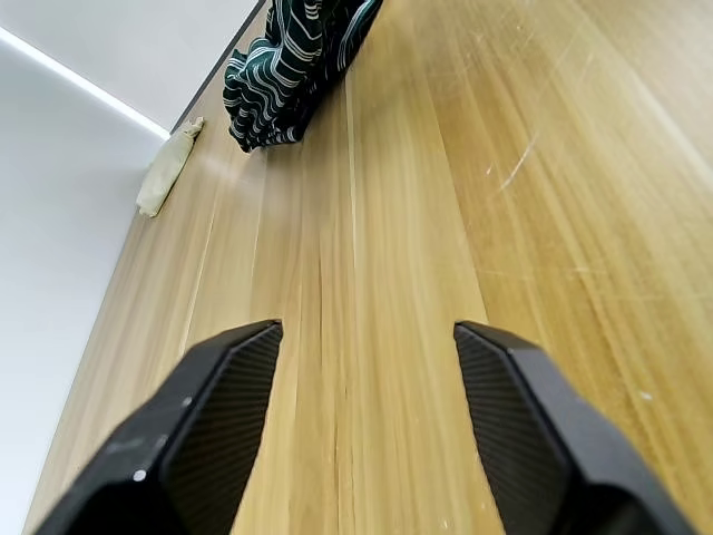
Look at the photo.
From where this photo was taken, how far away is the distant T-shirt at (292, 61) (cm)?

About 29.3 cm

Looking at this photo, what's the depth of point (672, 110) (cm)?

About 12.8 cm

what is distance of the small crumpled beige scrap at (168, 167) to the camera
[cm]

About 68.0 cm

